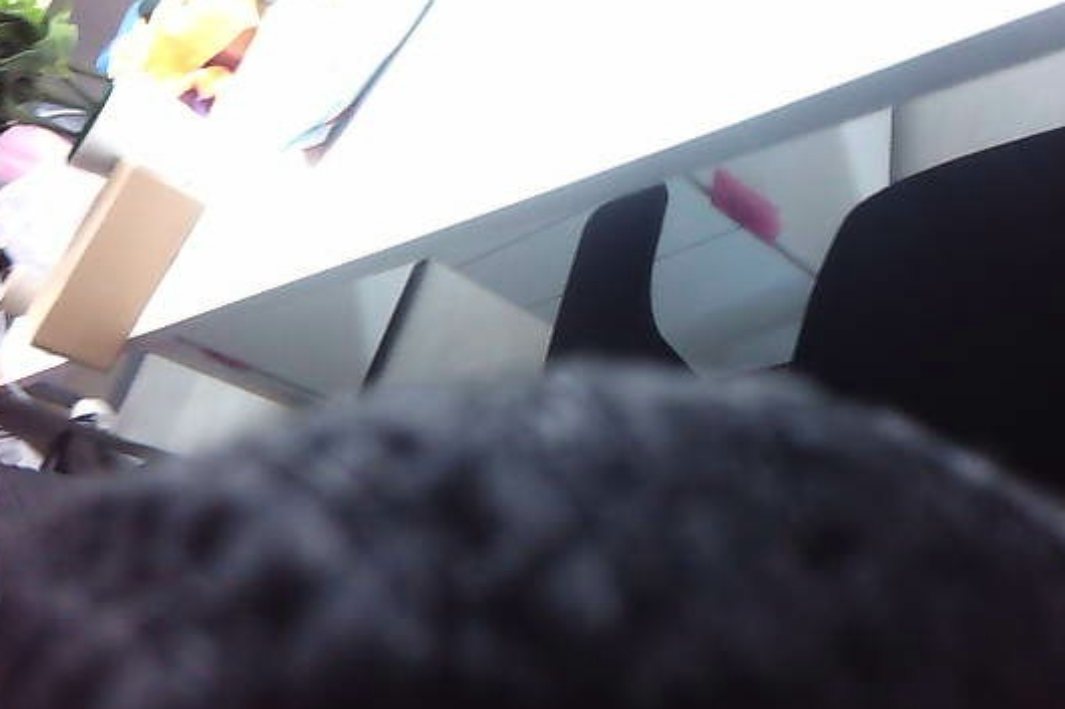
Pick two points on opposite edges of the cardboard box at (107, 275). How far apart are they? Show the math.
Actual size ≈ 26.1 cm
Endpoints: (61, 356), (161, 182)
Size in pixels = √((161 - 61)² + (356 - 182)²) = 201 px
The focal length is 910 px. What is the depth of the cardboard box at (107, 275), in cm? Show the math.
Depth = focal length · actual size / size in pixels = 910 · 26.1 / 201 = 118.2 cm
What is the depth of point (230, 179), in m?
1.155
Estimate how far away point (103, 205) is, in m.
1.280
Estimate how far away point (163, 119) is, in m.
1.409
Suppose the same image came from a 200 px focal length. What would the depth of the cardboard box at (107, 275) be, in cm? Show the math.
Depth = focal length · actual size / size in pixels = 200 · 26.1 / 201 = 26.0 cm
